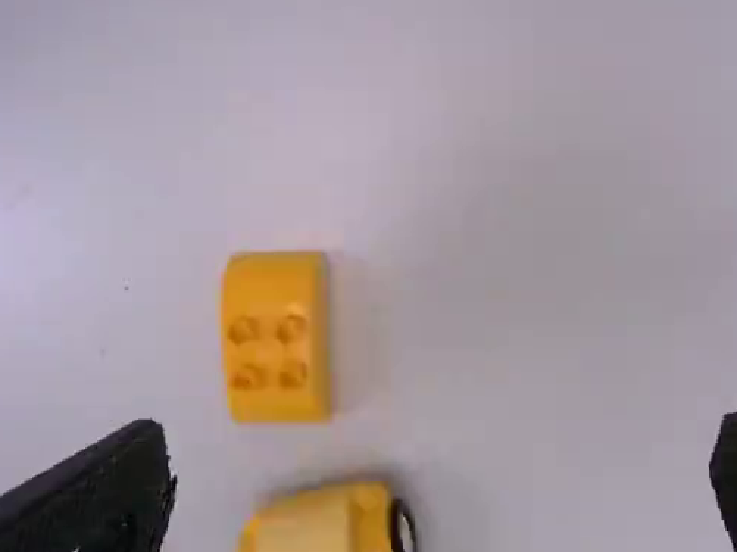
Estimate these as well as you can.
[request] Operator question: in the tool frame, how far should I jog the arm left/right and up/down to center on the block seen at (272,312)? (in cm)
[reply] 5.5 left / 3.0 down
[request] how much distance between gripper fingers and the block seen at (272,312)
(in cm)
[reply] 10.6
